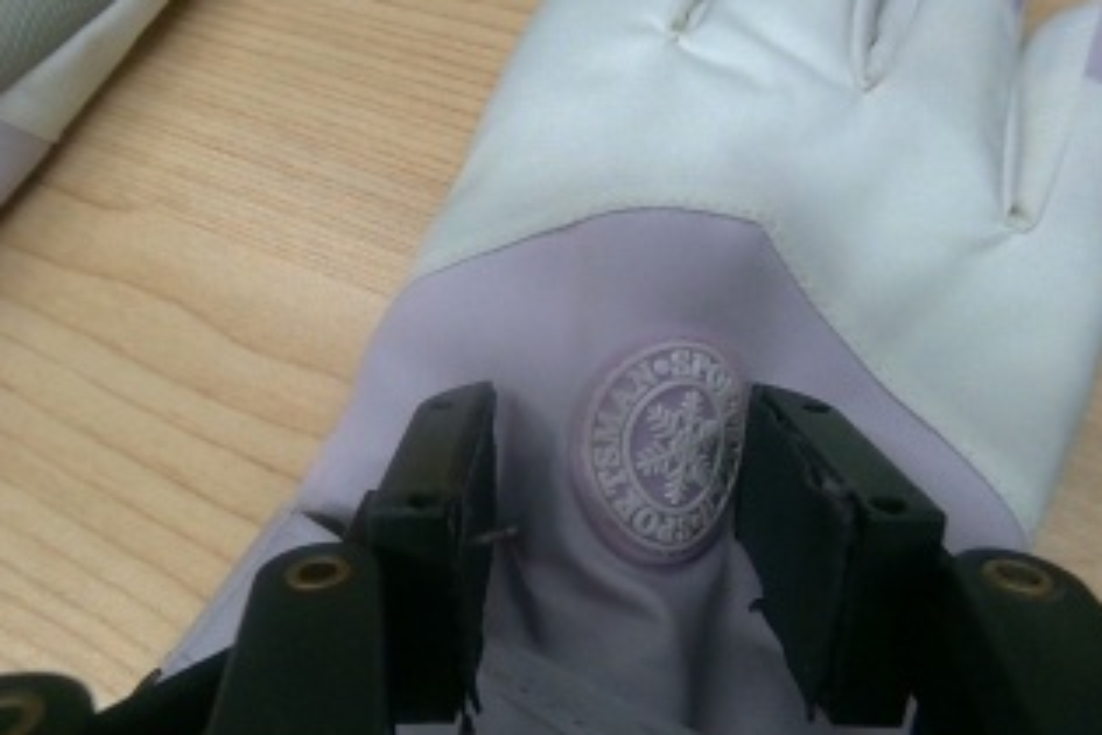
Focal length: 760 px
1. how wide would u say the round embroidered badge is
About 1.9cm.
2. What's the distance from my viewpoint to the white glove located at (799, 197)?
Roughly 10.7cm.
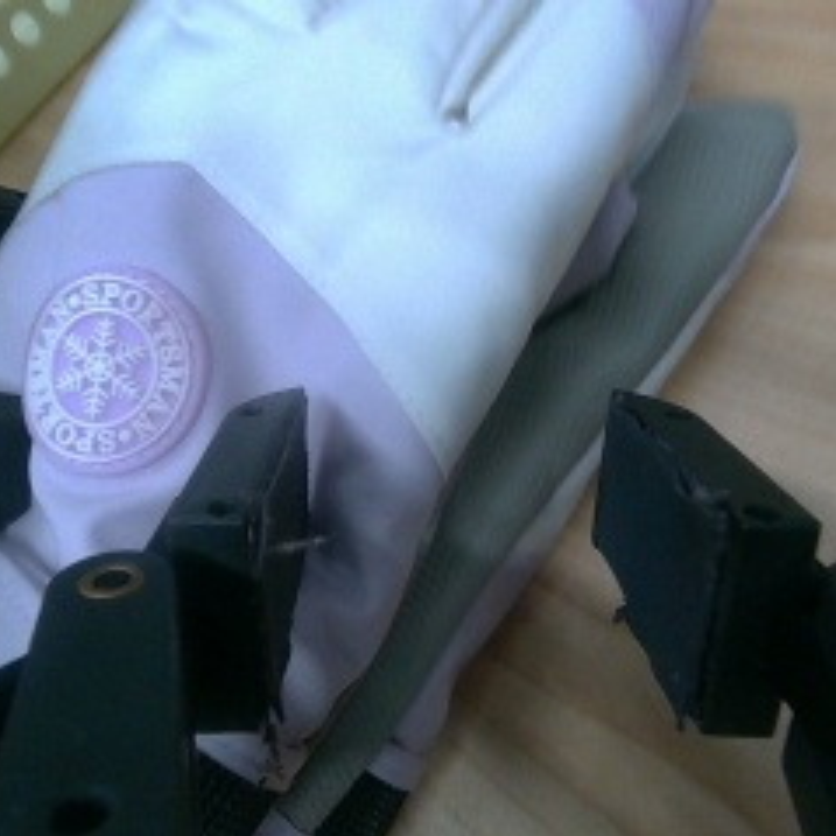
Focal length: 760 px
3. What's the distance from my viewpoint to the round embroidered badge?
Roughly 9.8cm.
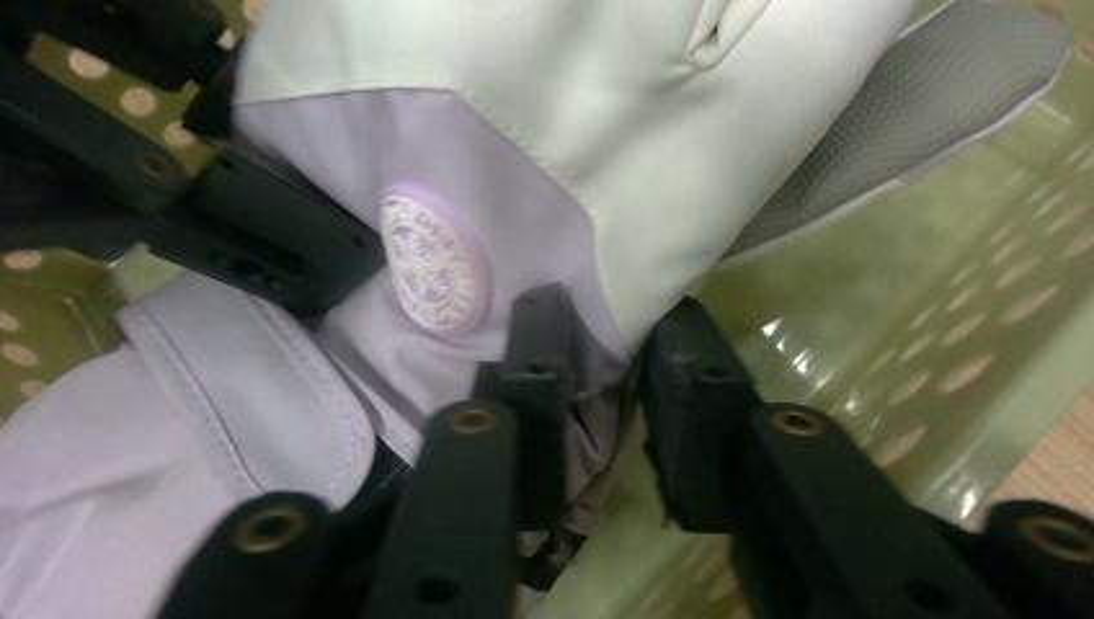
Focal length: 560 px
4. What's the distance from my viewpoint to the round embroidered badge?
Roughly 9.3cm.
